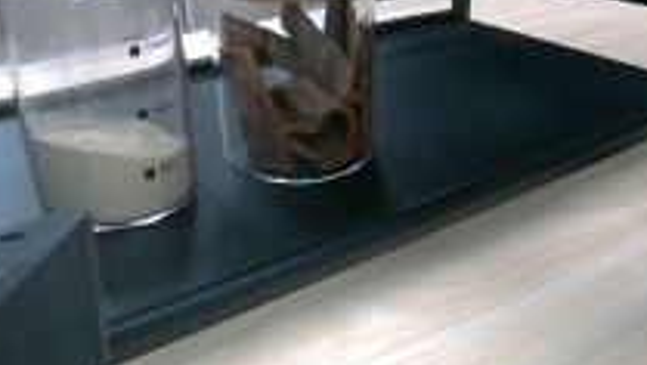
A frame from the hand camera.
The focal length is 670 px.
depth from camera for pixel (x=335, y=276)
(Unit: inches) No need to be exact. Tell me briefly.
In camera coordinates, pixel (x=335, y=276) has a depth of 9 in.

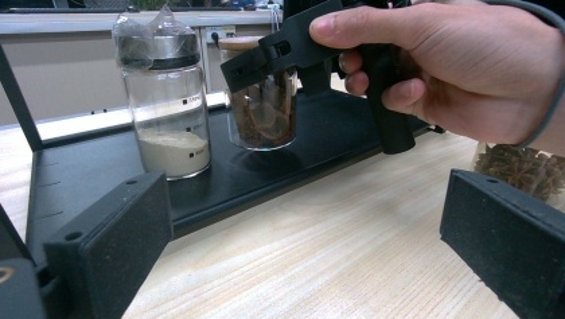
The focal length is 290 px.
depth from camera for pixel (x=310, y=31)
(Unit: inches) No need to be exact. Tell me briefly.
In camera coordinates, pixel (x=310, y=31) has a depth of 6 in.

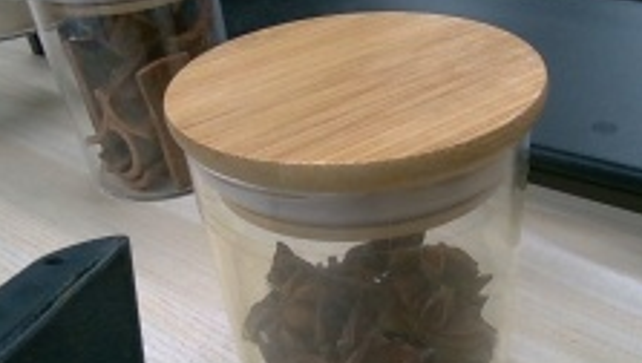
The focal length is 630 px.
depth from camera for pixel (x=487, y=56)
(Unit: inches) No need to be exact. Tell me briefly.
In camera coordinates, pixel (x=487, y=56) has a depth of 4 in.

